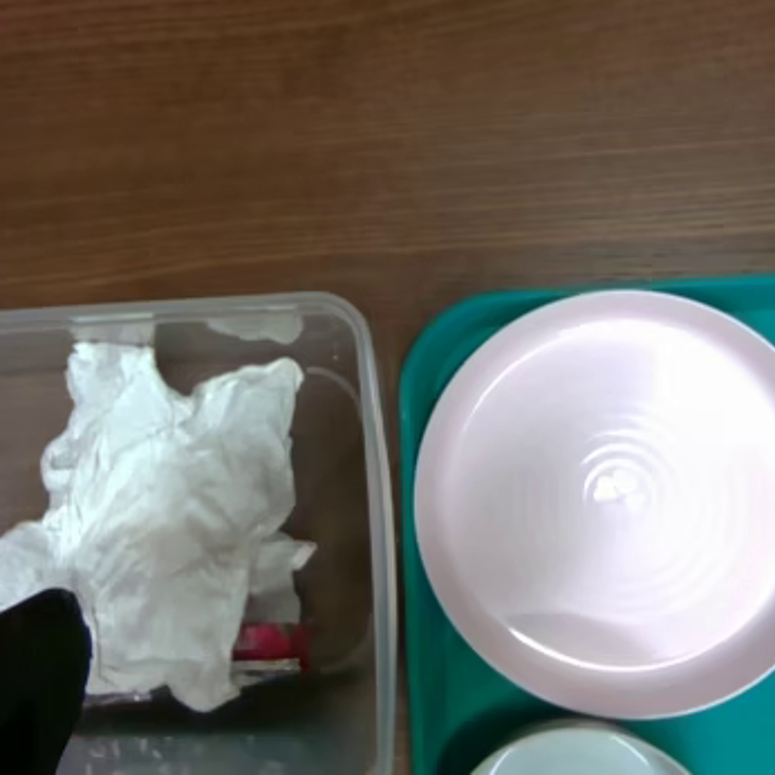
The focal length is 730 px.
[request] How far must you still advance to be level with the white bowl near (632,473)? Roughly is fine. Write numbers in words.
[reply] Two hundred thirteen millimetres
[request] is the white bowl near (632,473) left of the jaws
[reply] No
